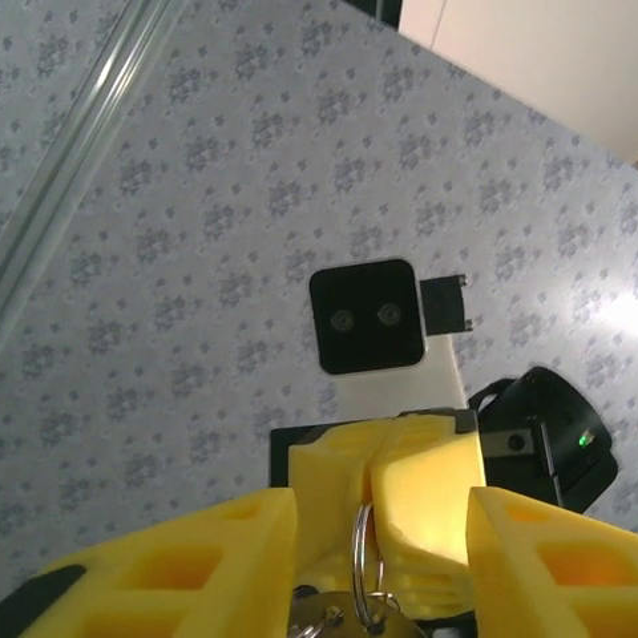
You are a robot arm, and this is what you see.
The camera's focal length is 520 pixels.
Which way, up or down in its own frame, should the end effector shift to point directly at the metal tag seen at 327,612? down
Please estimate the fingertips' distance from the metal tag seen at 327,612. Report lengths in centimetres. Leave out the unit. 6
